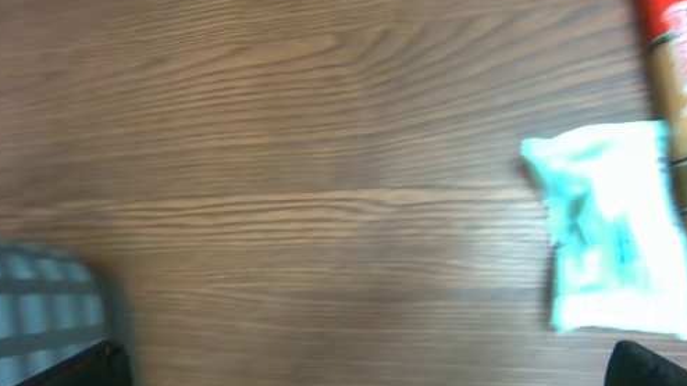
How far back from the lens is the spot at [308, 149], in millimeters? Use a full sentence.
The camera is separated from the spot at [308, 149] by 341 millimeters.
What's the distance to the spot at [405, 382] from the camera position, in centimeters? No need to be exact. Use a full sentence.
The range from the camera to the spot at [405, 382] is 30 centimeters.
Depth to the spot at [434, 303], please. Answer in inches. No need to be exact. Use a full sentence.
From the viewpoint of this photo, the spot at [434, 303] is 12 inches away.
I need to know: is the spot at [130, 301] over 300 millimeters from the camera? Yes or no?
Yes.
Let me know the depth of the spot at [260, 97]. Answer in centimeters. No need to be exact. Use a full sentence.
The spot at [260, 97] has a depth from the camera of 36 centimeters.
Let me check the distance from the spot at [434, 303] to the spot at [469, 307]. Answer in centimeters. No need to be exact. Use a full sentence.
As the crow flies, the spot at [434, 303] to the spot at [469, 307] is 2 centimeters.
